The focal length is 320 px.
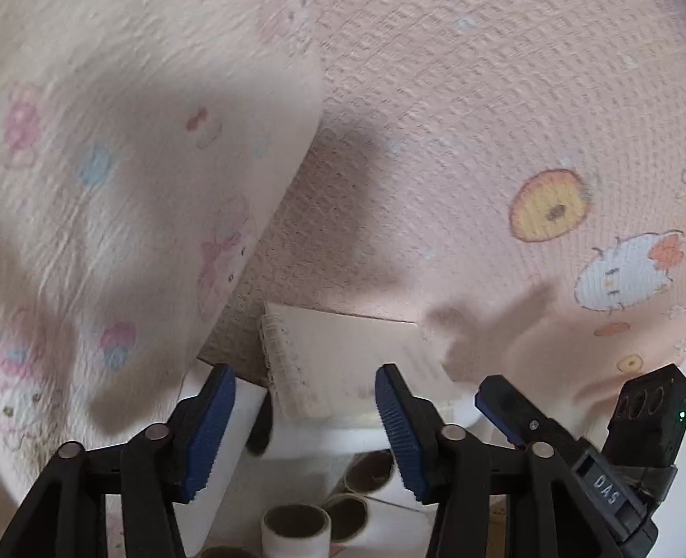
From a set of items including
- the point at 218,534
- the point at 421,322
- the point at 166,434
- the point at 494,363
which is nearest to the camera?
the point at 166,434

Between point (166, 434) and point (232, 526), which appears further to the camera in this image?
point (232, 526)

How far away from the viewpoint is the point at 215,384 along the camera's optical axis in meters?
0.095

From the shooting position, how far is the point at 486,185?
0.497 feet

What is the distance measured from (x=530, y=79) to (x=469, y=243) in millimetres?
107

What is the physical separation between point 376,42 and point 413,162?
0.061 meters

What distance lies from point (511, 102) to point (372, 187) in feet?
0.269

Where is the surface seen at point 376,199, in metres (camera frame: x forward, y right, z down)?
(0.158, 0.017, -0.040)

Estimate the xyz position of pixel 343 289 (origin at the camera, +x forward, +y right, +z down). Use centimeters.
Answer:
(19.1, 0.0, 0.6)

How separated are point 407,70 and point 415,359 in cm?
16.3

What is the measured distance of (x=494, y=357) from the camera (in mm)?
328

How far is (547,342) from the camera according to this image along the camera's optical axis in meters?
0.352

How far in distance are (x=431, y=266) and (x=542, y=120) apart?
11.4cm

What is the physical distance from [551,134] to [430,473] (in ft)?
0.514

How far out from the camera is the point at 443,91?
11.3cm

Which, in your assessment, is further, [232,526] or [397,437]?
[232,526]

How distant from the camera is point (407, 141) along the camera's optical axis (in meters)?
0.134

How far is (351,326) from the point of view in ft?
0.626

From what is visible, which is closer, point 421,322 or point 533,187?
point 533,187

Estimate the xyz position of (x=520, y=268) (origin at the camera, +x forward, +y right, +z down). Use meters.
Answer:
(0.216, 0.136, -0.009)

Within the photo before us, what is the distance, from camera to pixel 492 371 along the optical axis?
0.337 m

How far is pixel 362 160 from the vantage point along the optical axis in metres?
0.141

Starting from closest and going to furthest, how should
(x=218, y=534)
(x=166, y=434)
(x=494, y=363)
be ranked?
(x=166, y=434), (x=218, y=534), (x=494, y=363)
